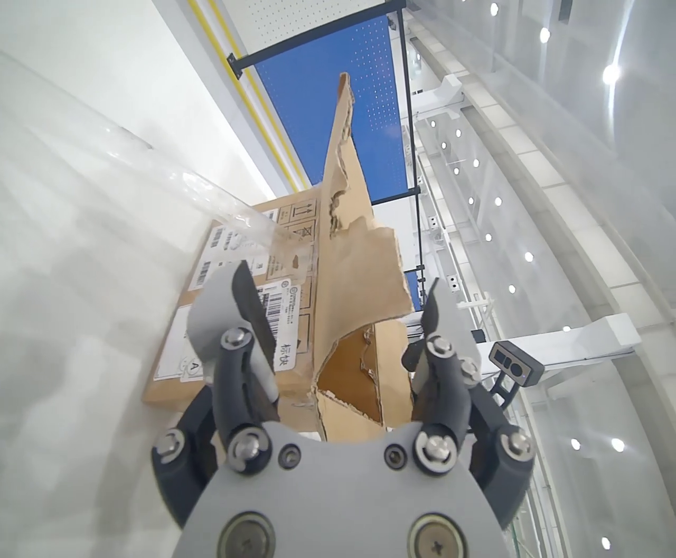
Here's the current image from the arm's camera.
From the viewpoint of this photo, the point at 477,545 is 5.1 cm away.
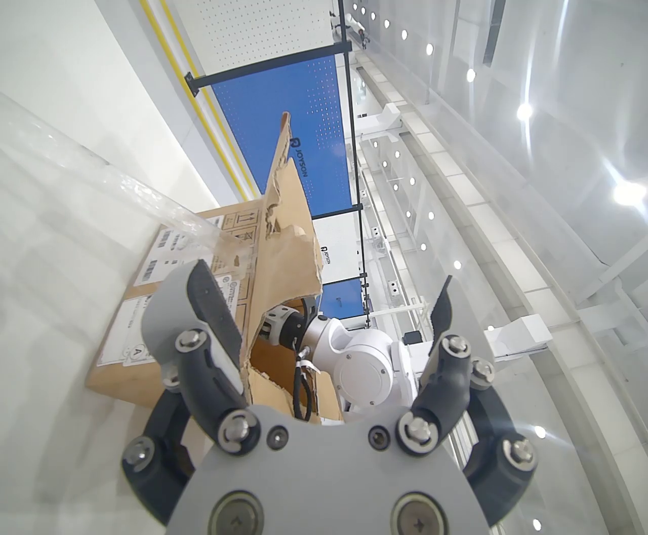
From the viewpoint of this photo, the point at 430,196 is 683.1 cm away.
